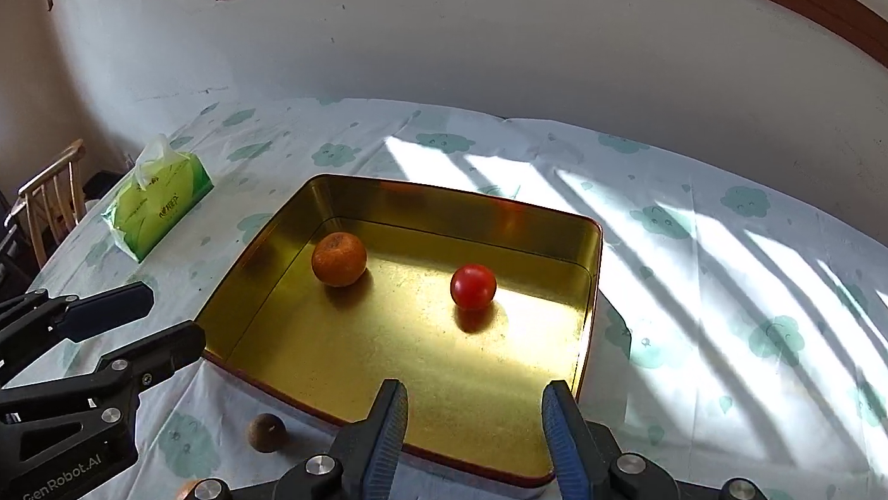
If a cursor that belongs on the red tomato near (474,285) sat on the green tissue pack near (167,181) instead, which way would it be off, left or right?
left
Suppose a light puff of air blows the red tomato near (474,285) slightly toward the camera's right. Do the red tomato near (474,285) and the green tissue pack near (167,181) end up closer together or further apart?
further apart
